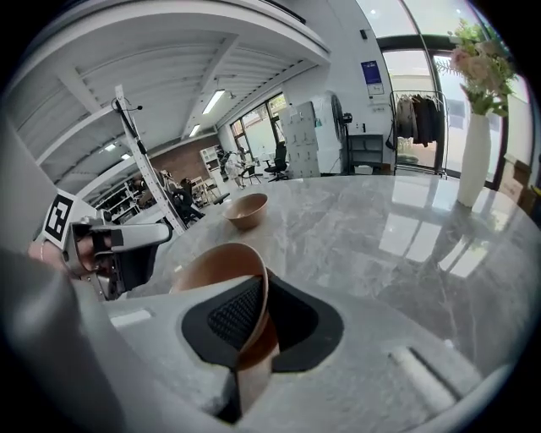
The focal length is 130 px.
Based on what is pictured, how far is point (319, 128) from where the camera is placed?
2211 millimetres

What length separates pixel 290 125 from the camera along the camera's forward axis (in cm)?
262.0

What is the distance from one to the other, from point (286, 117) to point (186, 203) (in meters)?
2.912

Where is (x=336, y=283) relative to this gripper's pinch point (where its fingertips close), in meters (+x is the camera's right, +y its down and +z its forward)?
(0.095, 0.037, 0.034)

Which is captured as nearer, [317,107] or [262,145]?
[317,107]

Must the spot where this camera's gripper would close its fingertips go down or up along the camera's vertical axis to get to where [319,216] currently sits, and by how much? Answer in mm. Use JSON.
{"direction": "up", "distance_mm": 47}

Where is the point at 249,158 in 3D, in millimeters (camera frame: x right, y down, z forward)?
(-749, -2368, 5259)

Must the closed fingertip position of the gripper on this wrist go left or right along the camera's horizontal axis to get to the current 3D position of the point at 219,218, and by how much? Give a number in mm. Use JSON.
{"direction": "left", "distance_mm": 149}

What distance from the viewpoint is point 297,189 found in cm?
41.5

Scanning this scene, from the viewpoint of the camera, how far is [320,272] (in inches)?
6.34

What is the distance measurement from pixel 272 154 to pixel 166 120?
3410 millimetres

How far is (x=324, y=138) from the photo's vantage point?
2.255 metres

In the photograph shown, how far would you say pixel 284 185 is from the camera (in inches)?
18.86

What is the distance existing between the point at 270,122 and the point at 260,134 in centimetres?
63.0

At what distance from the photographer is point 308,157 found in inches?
108.93

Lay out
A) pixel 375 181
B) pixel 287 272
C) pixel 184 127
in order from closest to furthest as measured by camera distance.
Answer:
pixel 287 272 → pixel 375 181 → pixel 184 127

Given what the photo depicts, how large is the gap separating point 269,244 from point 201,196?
4498 mm

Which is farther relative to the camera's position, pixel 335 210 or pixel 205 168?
pixel 205 168

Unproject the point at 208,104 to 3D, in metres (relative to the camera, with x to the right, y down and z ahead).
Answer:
(-1.357, -2.518, 2.270)

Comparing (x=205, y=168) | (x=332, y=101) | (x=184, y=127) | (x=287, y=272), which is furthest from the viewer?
(x=205, y=168)

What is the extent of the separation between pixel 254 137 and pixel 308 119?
2746 mm

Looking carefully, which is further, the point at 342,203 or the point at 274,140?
the point at 274,140

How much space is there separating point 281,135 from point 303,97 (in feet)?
5.239

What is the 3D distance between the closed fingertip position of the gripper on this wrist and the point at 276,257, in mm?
106

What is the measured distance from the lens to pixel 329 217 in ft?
0.823

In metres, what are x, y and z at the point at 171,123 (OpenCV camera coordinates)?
(-2.987, -2.787, 2.934)

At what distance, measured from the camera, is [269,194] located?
45.3cm
